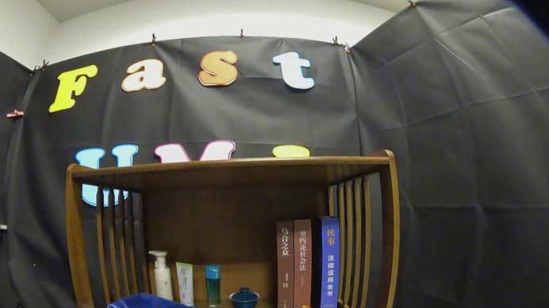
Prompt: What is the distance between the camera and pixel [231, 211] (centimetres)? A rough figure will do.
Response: about 71 centimetres

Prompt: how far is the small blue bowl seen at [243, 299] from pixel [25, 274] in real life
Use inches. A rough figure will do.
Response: about 48 inches

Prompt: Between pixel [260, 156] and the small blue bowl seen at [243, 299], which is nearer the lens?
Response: the small blue bowl seen at [243, 299]

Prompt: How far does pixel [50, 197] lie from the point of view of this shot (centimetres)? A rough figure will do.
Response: about 90 centimetres

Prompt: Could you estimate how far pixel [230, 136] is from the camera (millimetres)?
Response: about 1162 millimetres

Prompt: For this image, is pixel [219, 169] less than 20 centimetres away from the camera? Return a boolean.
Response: false

